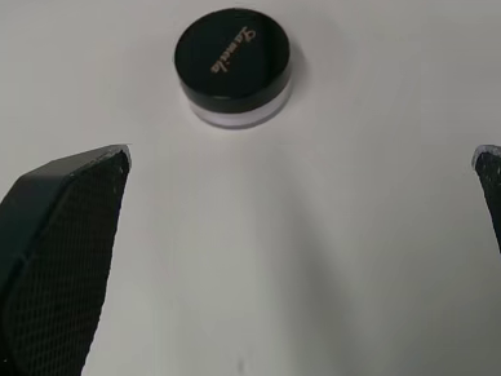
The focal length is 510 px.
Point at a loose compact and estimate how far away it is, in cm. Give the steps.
Pixel: (234, 65)
Edges: (232, 8), (232, 128)
Span in the image = 128 - 8 = 120 px
True span: about 6.0 cm
Distance from the camera = focal length * true span / span in the image = 510 * 6.0 / 120 = 25.5 cm
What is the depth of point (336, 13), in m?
0.278
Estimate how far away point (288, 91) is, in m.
0.247
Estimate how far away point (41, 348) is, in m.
0.063
